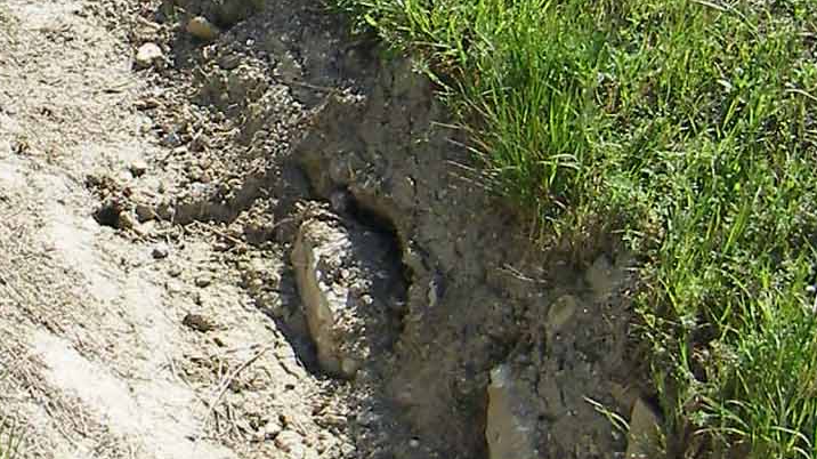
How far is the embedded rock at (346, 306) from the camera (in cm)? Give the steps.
Edges: (309, 215), (352, 378)
Real size ≈ 40.6 cm
Size in the image = √((352 - 309)² + (378 - 215)²) = 169 px
Focal length ≈ 1870 px
Distance = focal length · real size / size in the image = 1870 · 40.6 / 169 = 449.2 cm
